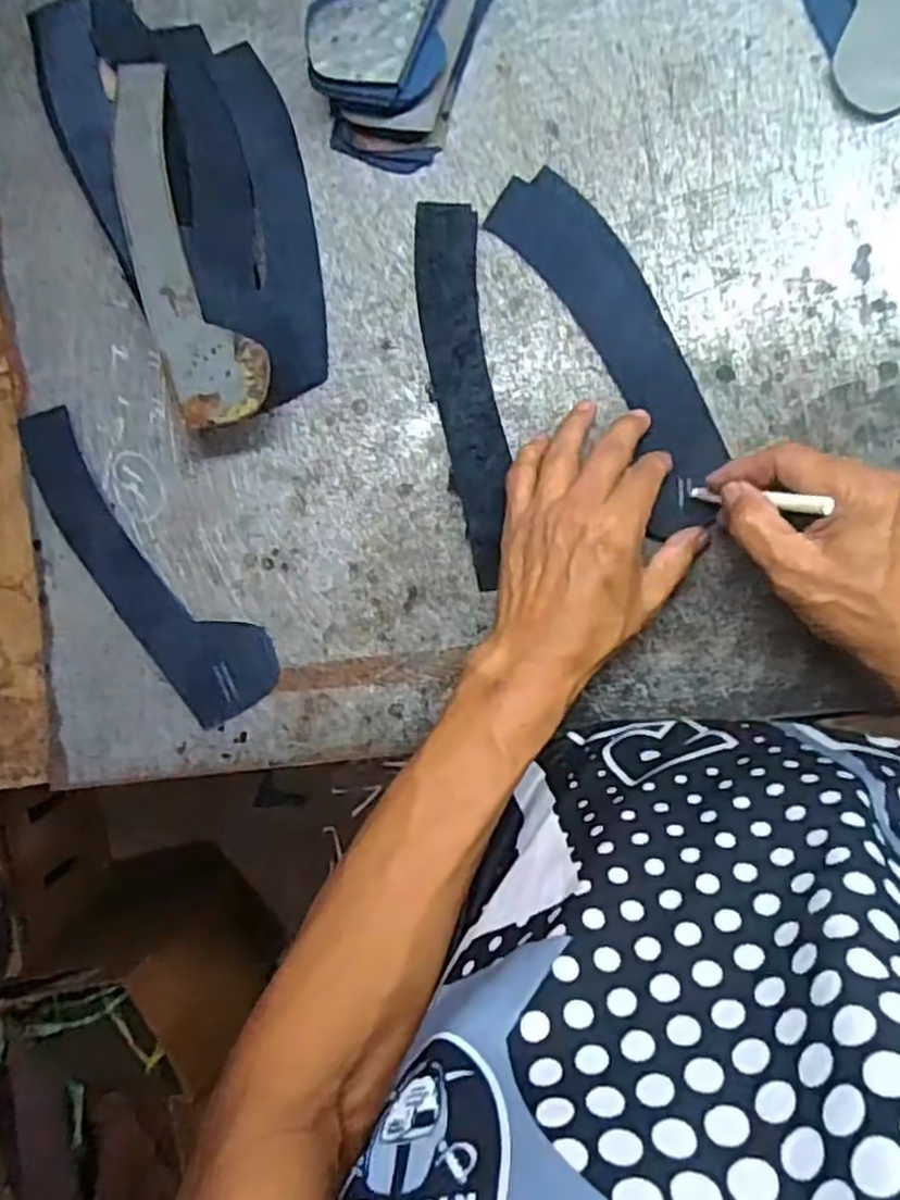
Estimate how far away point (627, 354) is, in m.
0.431
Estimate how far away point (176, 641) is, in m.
0.476
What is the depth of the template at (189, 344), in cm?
44.0
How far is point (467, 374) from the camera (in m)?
0.442
